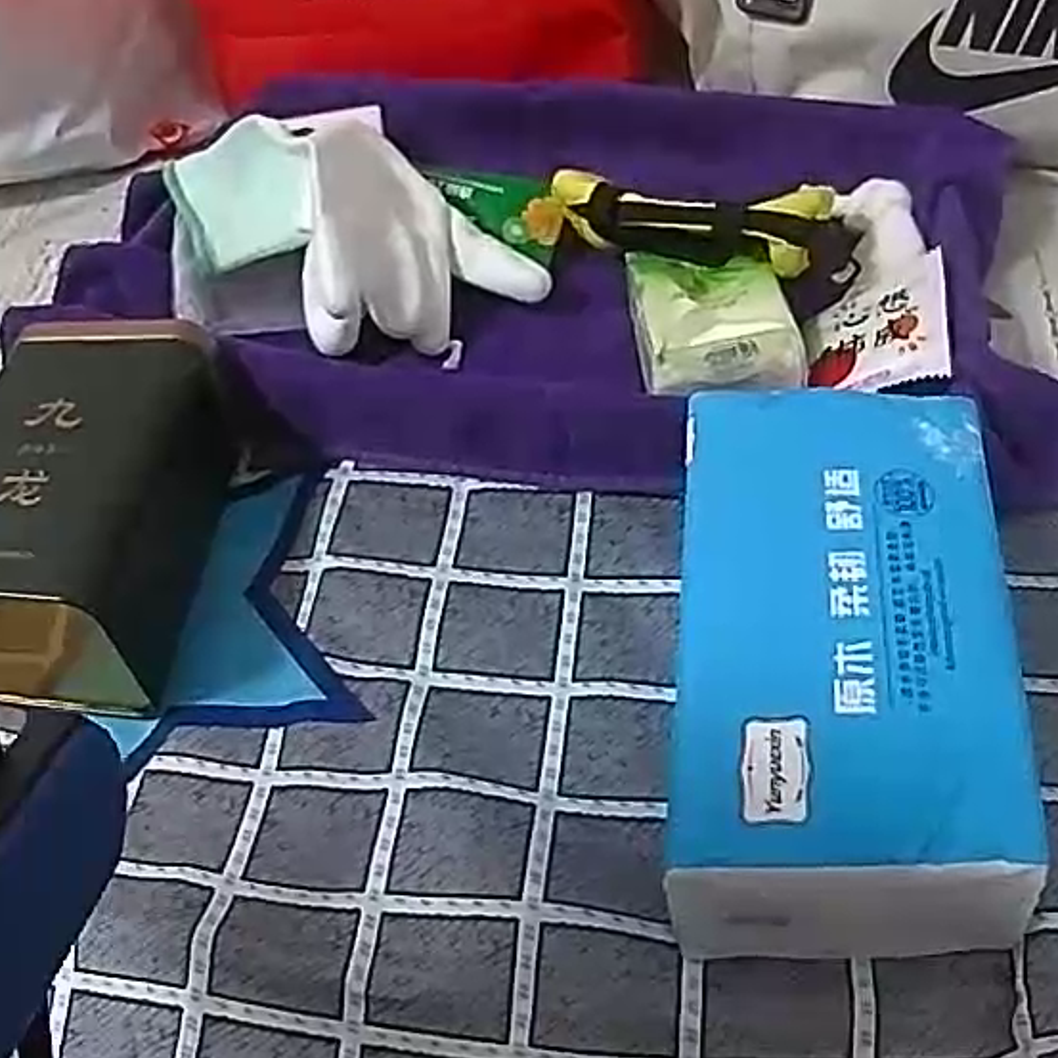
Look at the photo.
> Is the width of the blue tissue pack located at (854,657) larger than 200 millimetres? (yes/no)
no
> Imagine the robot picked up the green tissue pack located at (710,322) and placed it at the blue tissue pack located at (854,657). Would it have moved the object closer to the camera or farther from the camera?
closer
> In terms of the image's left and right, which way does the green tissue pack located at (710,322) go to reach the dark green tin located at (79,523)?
left
